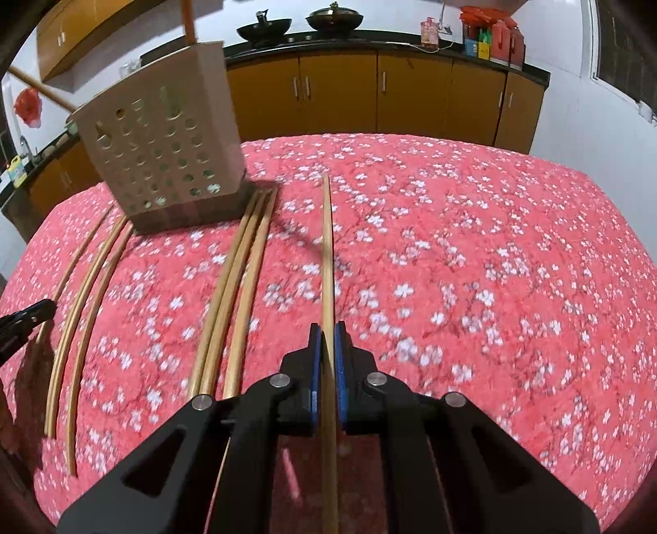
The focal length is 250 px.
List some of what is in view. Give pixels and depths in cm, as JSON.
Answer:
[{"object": "holder", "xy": [164, 152], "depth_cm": 14.2}]

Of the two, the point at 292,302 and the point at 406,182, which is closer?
the point at 292,302

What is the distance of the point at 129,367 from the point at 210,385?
6.6 centimetres

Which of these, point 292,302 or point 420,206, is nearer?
point 292,302

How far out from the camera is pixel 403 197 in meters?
0.20

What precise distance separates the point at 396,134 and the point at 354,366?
1.41 meters

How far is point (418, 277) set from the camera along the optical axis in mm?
149

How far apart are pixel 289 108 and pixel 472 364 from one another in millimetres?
1309

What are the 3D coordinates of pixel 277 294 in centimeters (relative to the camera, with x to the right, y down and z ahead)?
(-2.9, 1.6, 14.7)

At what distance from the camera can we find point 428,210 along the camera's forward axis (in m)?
0.19

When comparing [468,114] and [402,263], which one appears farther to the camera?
[468,114]

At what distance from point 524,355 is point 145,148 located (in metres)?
0.28

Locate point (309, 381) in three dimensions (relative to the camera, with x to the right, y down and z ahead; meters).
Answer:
(-0.006, 0.039, 0.080)

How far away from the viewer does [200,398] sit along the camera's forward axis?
0.07 metres

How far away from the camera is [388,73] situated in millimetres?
942

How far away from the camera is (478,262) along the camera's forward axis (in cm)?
15.3

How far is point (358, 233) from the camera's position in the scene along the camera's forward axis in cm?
17.7

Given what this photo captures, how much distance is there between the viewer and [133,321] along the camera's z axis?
0.14 metres
